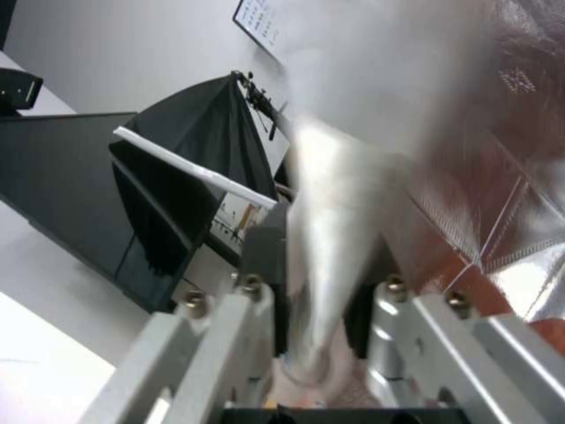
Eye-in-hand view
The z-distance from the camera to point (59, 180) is 766mm.
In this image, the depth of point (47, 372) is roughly 728mm.
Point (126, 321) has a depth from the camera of 831mm.
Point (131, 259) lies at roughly 774mm from the camera.
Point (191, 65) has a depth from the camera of 2384mm.
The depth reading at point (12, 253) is 744mm.
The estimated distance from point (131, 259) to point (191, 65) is 1948mm.
